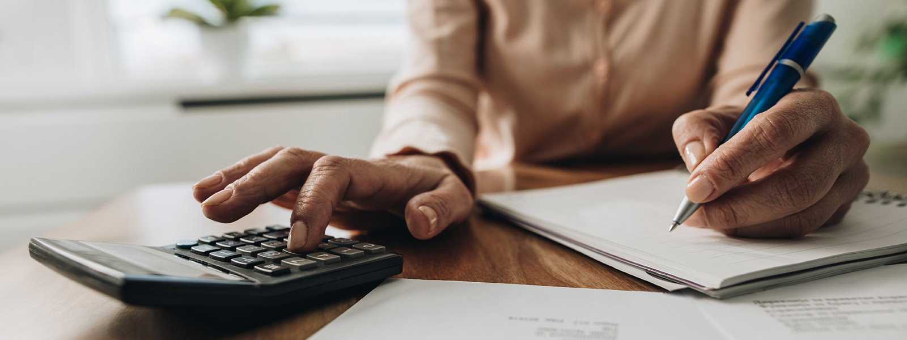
Can u tell how long the pen clip at pixel (x=775, y=60) is Answer: 5.1 cm
How broad is the white pot at pixel (x=224, y=52)? Answer: 9.7 cm
How long does the calculator at pixel (x=219, y=268) measure from end to end? Answer: 14.3 cm
Is it the pen clip at pixel (x=775, y=60) or the calculator at pixel (x=219, y=268) that's farther from the camera? Answer: the pen clip
how long the blue pen at pixel (x=775, y=84) in real life Answer: 14.0 cm
